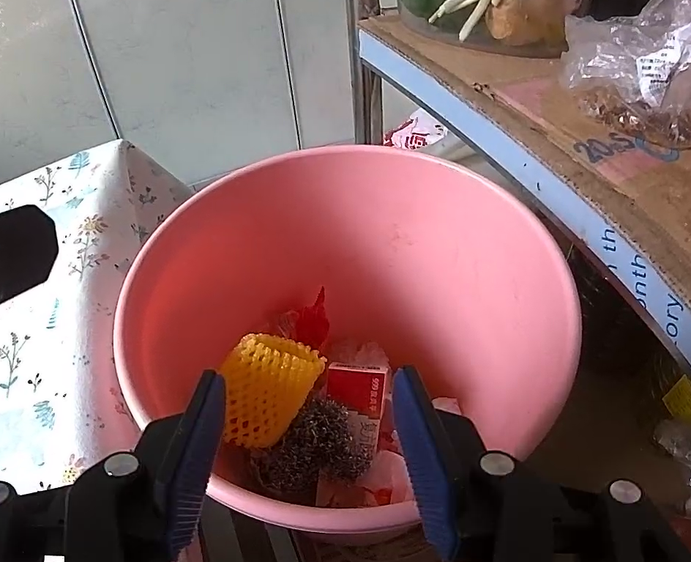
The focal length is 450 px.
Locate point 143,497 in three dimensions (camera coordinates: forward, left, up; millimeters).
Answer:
(67, 35, -39)

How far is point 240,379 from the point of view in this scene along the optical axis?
23.9cm

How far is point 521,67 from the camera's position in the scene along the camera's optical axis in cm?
30.9

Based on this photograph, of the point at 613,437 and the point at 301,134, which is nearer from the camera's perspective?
the point at 613,437

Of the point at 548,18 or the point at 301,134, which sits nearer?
the point at 548,18

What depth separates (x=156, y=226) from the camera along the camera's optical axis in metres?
0.327

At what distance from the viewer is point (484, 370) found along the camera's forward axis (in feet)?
0.987

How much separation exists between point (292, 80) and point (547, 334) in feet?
2.881

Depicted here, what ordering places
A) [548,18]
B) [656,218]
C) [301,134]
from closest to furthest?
[656,218]
[548,18]
[301,134]

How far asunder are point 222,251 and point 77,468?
159 mm

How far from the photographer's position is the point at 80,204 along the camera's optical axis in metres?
0.271

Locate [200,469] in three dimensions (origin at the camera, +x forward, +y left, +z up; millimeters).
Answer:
(83, 29, -39)

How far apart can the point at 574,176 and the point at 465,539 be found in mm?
217

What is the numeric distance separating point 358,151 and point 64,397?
220mm

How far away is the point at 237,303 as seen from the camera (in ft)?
0.957

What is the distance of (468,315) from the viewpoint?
12.01 inches

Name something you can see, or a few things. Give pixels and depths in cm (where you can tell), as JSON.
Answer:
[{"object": "red wrapper", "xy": [311, 322], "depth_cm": 34.2}, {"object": "pink bin", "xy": [381, 234], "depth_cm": 31.7}, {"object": "yellow foam net", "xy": [271, 388]}, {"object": "steel-wool scrubber", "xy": [326, 440], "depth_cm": 27.2}, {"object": "red-and-white carton", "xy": [360, 388], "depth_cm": 30.0}]

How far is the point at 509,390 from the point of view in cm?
25.0
